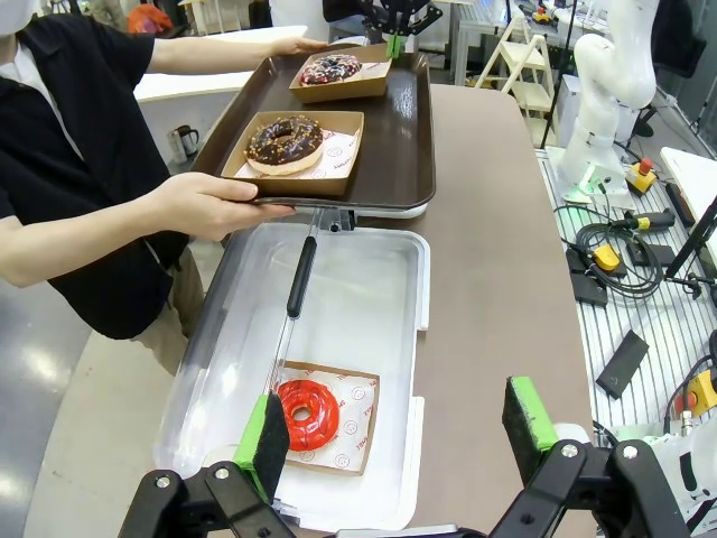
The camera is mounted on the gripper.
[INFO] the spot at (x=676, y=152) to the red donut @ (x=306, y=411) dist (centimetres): 133
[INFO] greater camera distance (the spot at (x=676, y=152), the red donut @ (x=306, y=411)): spot at (x=676, y=152)
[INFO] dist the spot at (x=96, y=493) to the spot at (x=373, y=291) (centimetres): 141
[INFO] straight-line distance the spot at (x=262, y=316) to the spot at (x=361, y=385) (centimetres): 18
